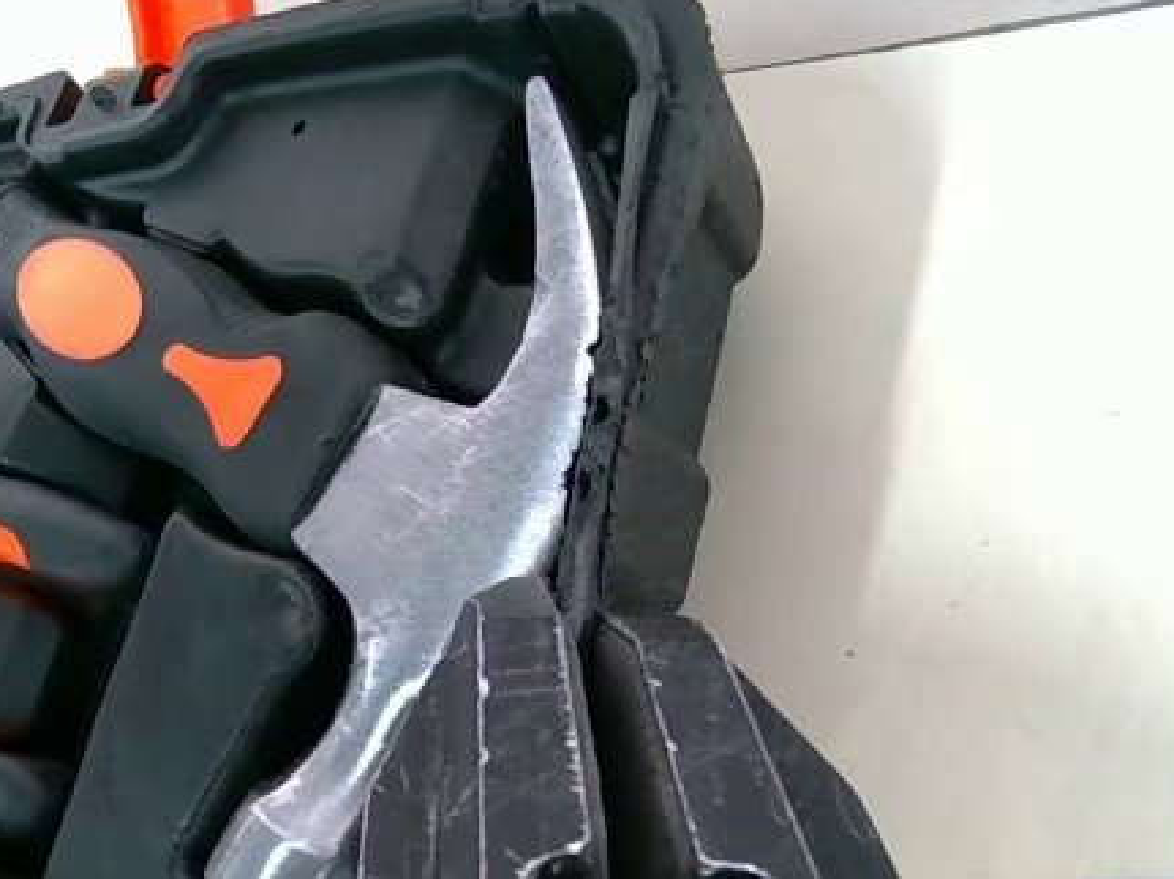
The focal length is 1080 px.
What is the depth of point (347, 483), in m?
0.129
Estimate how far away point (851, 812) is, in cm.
6.9
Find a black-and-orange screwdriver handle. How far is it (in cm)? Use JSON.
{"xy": [232, 393], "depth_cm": 14.3}
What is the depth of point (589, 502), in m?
0.101
